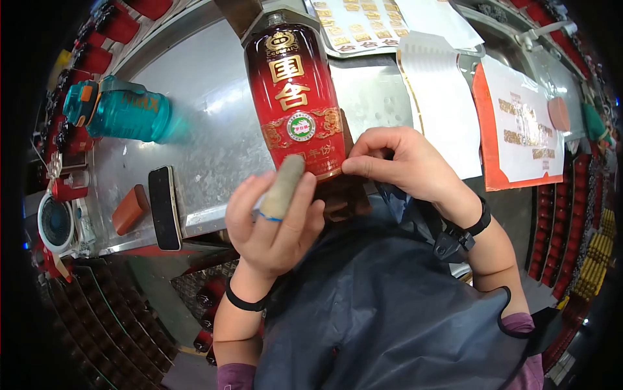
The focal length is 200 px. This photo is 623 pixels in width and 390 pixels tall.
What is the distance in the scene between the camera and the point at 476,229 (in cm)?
18.9

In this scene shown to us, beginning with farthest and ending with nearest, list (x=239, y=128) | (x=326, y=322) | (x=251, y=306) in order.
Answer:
(x=239, y=128) > (x=251, y=306) > (x=326, y=322)

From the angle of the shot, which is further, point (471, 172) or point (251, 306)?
point (471, 172)

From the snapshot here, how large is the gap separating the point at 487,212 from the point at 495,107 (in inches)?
10.17

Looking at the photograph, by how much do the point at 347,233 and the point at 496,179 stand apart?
31.8cm

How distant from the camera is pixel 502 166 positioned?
28.4cm

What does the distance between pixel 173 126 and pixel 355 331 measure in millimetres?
426

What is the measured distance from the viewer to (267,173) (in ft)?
0.543

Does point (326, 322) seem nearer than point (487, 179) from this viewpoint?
Yes

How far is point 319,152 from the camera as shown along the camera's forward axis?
176 millimetres

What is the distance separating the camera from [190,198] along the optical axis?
287mm

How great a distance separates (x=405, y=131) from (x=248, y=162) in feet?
0.719

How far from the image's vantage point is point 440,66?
0.849 feet

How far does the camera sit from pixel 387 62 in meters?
0.264

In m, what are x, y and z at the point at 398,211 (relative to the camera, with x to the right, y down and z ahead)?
(0.077, 0.015, 0.209)

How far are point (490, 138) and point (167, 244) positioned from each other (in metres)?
0.636

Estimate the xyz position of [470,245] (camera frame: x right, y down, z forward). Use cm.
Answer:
(17.4, 5.9, 19.4)

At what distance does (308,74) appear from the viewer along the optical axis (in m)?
0.148

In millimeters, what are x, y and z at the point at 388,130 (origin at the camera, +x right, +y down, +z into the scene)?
(61, -67, 187)

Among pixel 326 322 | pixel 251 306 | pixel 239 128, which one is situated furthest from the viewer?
pixel 239 128

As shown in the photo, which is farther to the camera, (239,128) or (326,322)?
(239,128)

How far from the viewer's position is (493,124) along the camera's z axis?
269 mm

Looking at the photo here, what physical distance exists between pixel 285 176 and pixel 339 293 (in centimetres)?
14.8
